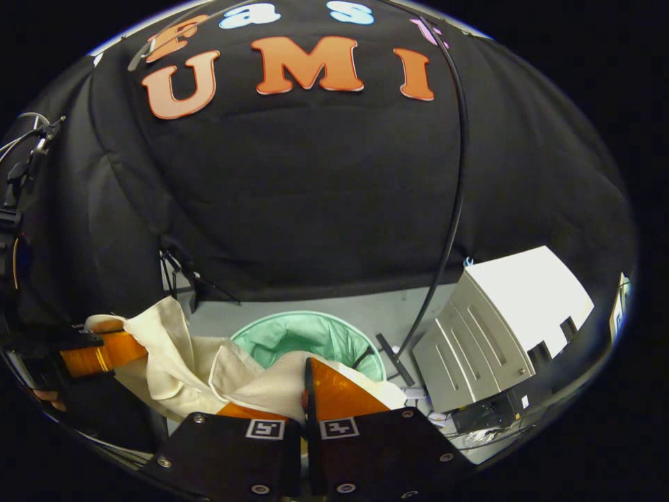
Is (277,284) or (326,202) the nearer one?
(326,202)

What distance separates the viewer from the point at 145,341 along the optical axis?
141mm

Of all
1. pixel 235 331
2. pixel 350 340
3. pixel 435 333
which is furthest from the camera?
pixel 235 331

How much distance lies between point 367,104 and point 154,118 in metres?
0.850

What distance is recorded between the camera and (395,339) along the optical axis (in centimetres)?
102.5

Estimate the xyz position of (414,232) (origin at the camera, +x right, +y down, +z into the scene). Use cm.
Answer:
(42.6, -10.9, 111.7)

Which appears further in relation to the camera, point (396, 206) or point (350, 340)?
point (396, 206)

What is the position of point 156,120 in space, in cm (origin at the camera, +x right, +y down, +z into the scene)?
(-67.1, -61.7, 52.2)

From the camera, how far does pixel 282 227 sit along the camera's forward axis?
0.999 meters

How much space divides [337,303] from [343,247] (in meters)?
0.389

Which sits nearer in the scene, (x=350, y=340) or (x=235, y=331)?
(x=350, y=340)

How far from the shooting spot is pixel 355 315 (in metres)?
1.178

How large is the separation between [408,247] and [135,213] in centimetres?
140.7

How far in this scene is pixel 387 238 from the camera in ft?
3.674

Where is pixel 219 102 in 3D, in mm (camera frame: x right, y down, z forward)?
(-389, -634, 567)

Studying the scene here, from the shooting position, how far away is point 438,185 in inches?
37.47

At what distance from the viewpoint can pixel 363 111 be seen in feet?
2.264

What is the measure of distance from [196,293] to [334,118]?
4.458 ft

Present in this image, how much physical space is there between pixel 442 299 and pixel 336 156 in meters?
1.096

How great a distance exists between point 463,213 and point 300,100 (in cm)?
102.0

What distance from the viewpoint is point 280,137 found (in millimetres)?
725

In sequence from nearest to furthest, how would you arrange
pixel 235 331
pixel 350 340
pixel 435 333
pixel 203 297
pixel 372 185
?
1. pixel 350 340
2. pixel 435 333
3. pixel 372 185
4. pixel 235 331
5. pixel 203 297

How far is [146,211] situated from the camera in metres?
0.764
